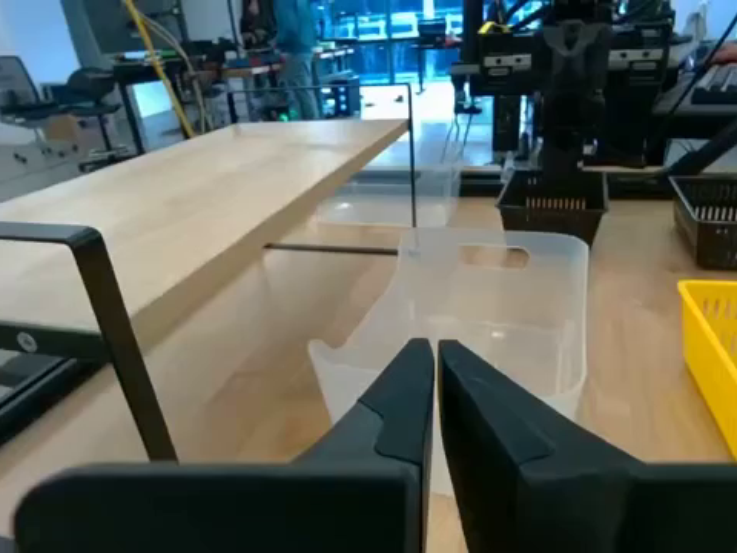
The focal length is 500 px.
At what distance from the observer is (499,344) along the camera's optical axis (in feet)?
1.270

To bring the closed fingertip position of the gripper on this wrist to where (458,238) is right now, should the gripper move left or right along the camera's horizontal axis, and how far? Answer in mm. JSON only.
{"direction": "right", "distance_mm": 63}

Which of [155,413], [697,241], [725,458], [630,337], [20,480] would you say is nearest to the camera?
[155,413]

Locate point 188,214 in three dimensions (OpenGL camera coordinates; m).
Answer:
(-0.096, 0.033, -0.269)

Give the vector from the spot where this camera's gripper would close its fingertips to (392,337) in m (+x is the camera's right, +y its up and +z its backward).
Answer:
(0.005, -0.029, -0.293)

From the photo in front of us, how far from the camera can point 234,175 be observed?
34.9 cm

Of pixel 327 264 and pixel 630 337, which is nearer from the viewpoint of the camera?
pixel 630 337

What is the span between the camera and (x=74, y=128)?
381.7 centimetres

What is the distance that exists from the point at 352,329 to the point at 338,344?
25 millimetres

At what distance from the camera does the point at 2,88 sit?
13.240 ft

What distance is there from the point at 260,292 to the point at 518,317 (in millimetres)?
251

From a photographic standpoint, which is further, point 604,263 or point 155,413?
point 604,263

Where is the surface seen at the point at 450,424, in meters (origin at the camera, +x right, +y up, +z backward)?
(0.015, -0.027, -0.090)

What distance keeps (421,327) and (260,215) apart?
0.675 feet

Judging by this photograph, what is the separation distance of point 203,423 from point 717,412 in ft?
1.066

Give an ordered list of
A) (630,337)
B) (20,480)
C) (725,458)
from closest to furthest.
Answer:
(725,458)
(20,480)
(630,337)

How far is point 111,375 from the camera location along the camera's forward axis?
393 mm

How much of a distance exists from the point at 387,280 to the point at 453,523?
0.286 m

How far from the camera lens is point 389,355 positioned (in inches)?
15.20

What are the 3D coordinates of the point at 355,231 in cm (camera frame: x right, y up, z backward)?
(-1.6, 5.7, -63.6)

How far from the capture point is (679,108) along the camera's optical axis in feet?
2.901

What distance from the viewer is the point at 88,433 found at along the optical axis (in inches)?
13.11

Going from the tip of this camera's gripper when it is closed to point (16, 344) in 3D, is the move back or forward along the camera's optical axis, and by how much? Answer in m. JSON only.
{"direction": "forward", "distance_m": 0.068}

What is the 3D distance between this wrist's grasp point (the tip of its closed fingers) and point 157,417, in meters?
0.121

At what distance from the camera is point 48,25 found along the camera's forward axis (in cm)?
392.9

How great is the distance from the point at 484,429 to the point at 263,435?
27.3cm

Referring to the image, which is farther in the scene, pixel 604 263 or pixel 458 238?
pixel 604 263
